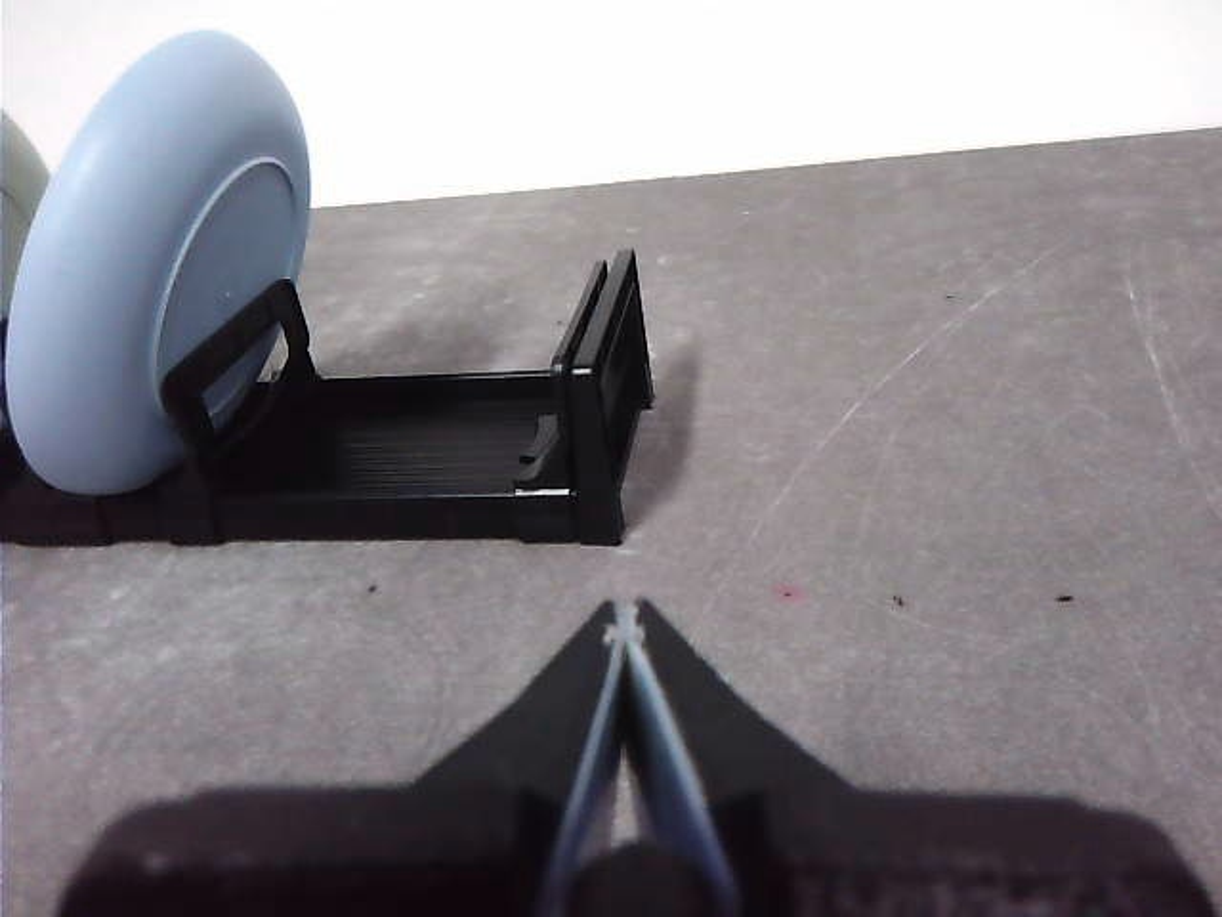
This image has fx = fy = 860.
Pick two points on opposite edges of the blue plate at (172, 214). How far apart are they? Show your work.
Actual span ≈ 17.4 cm
Opposite edges: (27, 457), (272, 72)
Apparent span = sqrt((272 - 27)^2 + (457 - 72)^2) = 456 px
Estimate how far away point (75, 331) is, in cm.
28.4
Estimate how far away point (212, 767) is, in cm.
27.2
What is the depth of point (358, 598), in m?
0.332
